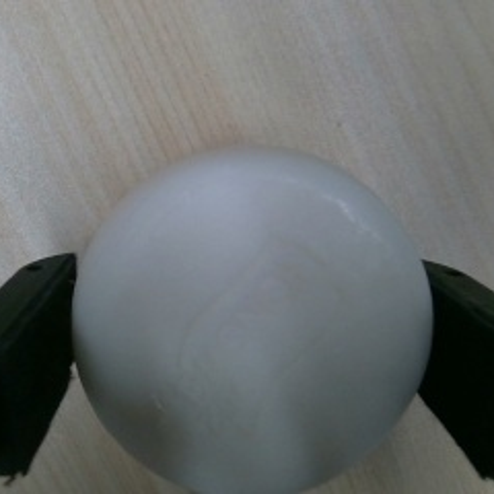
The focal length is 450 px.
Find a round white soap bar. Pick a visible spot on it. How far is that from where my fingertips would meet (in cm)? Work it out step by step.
Where the fingertips would meet: pixel (226, 272), depth ≈ 11.2 cm
Round white soap bar: pixel (254, 315), depth ≈ 6.6 cm
Forward = object depth - fingertip depth = 6.6 - 11.2 = -4.6 cm
Right of the fingertips ≈ 0.1 cm
Down from the fingertips ≈ 0.4 cm
Total distance = √(forward² + right² + down²) = √((-4.6)² + 0.1² + 0.4²) = 4.6 cm
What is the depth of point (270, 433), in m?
0.070
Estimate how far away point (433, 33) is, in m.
0.102
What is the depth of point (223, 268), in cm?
6.5
